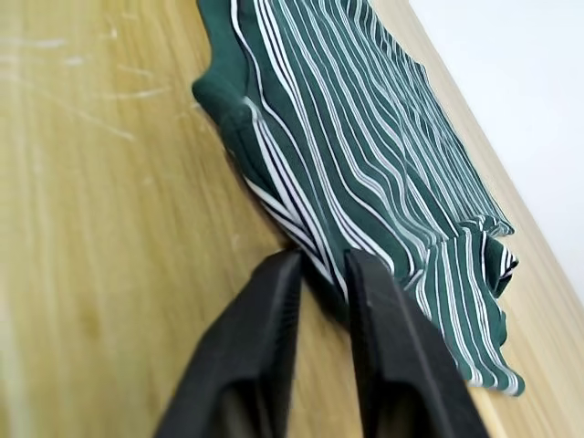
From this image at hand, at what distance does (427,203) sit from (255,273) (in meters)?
0.185

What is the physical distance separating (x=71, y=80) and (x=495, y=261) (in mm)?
296

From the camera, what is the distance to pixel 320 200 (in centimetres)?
13.0

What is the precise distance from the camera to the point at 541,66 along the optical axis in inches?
20.44

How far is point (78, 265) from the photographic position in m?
0.077

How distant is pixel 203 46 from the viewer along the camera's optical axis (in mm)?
135

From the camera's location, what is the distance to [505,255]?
24.3cm

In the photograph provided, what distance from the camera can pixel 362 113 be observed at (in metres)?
0.216

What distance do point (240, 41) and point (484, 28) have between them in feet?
2.129

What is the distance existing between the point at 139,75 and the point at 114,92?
0.042 ft

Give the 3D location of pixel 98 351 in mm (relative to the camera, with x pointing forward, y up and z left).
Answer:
(73, -31, 53)

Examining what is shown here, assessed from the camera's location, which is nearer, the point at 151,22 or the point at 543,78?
the point at 151,22

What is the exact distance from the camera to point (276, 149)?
0.406ft

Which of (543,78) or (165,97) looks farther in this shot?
(543,78)

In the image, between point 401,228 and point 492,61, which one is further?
point 492,61

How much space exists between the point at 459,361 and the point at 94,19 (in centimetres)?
24.7

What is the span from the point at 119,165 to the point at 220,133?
0.144 feet

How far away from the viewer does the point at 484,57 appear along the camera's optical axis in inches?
21.97

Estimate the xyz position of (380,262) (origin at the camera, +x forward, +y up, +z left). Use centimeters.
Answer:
(8.2, -0.8, -2.4)

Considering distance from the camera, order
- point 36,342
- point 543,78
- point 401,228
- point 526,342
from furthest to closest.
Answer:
point 543,78 → point 526,342 → point 401,228 → point 36,342

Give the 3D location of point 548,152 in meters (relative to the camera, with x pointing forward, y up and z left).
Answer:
(0.550, 0.163, -0.499)

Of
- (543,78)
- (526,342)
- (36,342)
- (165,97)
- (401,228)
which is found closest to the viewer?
(36,342)

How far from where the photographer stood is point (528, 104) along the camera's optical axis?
21.60 inches
